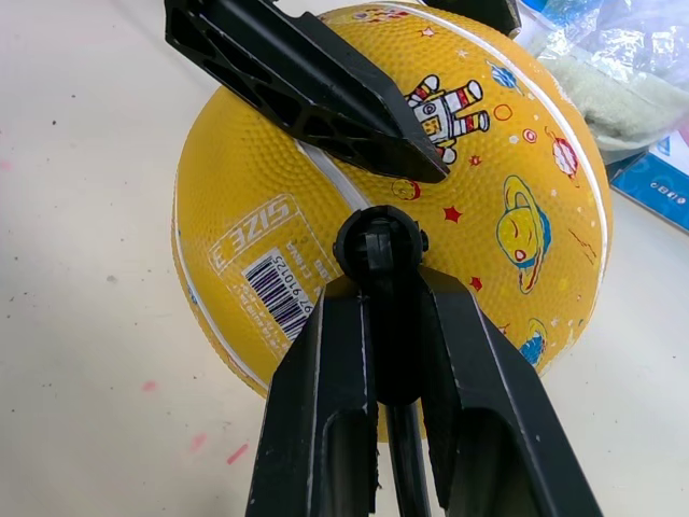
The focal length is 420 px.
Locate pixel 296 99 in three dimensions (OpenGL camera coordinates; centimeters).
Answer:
(-1.1, 3.6, -9.9)

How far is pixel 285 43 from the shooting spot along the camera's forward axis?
0.315ft

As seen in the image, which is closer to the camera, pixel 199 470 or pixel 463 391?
pixel 463 391

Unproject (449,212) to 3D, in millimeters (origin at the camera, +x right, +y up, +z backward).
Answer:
(27, 11, -108)

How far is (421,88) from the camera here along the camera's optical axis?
0.372 ft

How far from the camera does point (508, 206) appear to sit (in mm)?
110

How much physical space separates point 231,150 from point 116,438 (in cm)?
14.8

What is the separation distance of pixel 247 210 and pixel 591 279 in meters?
0.10

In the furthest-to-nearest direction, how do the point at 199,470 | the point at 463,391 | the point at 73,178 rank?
the point at 73,178 → the point at 199,470 → the point at 463,391

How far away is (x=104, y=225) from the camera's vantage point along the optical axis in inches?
9.01

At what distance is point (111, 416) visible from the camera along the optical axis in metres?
0.19

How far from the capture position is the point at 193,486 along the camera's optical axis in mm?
189

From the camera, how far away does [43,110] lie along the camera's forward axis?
24.6 centimetres

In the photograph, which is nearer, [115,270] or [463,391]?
[463,391]

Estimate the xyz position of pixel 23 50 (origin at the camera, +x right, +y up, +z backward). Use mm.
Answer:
(-199, 127, -259)

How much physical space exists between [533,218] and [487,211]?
0.043 feet

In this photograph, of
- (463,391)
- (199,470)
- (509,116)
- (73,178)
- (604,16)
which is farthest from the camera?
(604,16)

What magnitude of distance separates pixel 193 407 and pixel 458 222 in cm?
16.1

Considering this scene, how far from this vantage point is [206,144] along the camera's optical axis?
129 mm

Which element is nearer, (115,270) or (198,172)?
(198,172)

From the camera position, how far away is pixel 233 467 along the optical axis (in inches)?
7.74

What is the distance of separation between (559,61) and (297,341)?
0.35 metres

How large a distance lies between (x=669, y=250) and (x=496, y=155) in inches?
13.29
